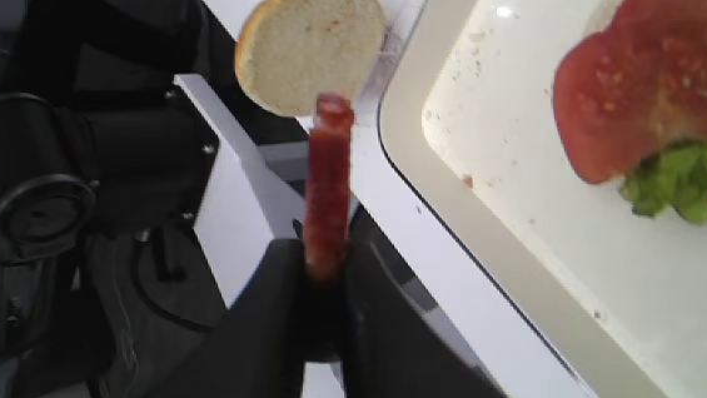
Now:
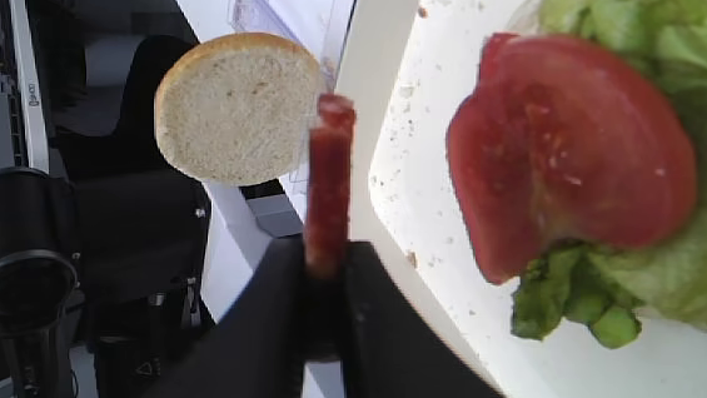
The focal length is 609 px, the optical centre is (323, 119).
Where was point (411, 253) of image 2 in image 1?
[467, 177]
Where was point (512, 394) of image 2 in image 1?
[567, 279]
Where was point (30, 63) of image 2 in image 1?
out of view
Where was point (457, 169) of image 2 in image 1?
[564, 95]
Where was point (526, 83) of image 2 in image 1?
[674, 21]
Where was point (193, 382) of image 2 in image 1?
on the gripper
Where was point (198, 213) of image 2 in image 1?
[206, 149]
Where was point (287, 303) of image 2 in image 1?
on the gripper
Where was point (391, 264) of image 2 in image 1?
[448, 184]
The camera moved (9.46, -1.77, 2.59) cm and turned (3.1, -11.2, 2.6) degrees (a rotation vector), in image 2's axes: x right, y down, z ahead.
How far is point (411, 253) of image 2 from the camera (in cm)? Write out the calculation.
Match in image 1: (467, 177)
Lens distortion: small
With the camera's turn undone = (467, 177) rotated by (-3.1, 11.2, -2.6) degrees = (606, 206)
Disparity in x = 606 - 411 = 195 px
Pixels from centre = 606 - 323 = 283 px
Depth = (focal length * move right - pixels from centre * move ahead) / disparity = (609 * 9.46 - 283 * 2.59) / 195 = (5761.14 - 732.97) / 195 = 5028.17 / 195 = 25.8 cm
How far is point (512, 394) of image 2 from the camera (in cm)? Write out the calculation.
Match in image 1: (567, 279)
Lens distortion: small
With the camera's turn undone = (567, 279) rotated by (-3.1, 11.2, -2.6) degrees = (734, 319)
Disparity in x = 734 - 512 = 222 px
Pixels from centre = 734 - 323 = 411 px
Depth = (focal length * move right - pixels from centre * move ahead) / disparity = (609 * 9.46 - 411 * 2.59) / 222 = (5761.14 - 1064.49) / 222 = 4696.65 / 222 = 21.2 cm
